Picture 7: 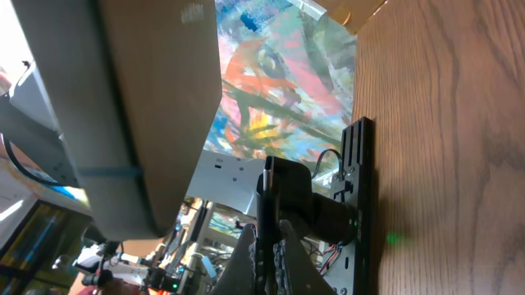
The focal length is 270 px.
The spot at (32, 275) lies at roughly 404.3 centimeters from the camera.
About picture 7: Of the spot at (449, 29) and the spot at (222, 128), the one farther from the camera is the spot at (222, 128).
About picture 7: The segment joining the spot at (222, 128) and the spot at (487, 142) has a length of 114.5 centimeters.
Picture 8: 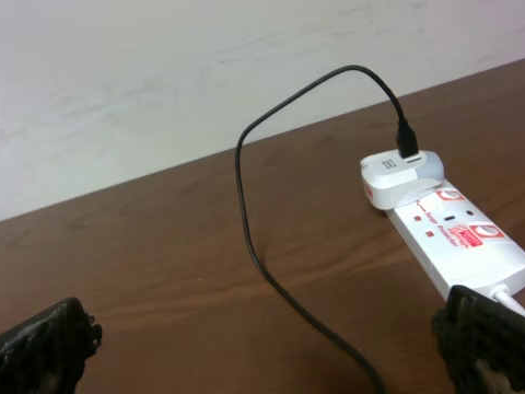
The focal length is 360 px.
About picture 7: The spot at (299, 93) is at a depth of 101.3 centimeters.
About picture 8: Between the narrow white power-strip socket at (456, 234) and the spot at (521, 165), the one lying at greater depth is the spot at (521, 165).
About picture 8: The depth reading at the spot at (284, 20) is 51.5 centimeters.
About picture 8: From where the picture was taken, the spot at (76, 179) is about 62.2 centimeters away.
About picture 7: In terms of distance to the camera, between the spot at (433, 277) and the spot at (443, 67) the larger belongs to the spot at (443, 67).
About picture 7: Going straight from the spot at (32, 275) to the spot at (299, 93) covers 519.9 centimeters.
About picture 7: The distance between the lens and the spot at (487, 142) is 28.8 centimeters.
